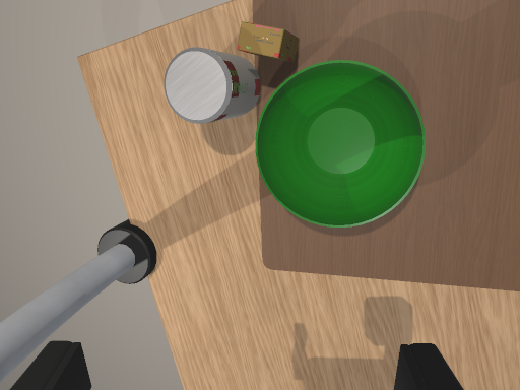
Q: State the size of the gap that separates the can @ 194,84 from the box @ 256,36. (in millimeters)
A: 12
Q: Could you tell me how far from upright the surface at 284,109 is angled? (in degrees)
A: 40
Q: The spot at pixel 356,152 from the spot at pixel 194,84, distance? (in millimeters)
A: 203
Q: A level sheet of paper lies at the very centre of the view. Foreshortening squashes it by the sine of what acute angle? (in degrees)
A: 68
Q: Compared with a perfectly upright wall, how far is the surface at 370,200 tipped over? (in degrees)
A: 39
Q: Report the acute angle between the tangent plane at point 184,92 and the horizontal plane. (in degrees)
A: 0
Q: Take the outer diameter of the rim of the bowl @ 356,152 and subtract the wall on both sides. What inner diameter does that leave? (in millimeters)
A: 171
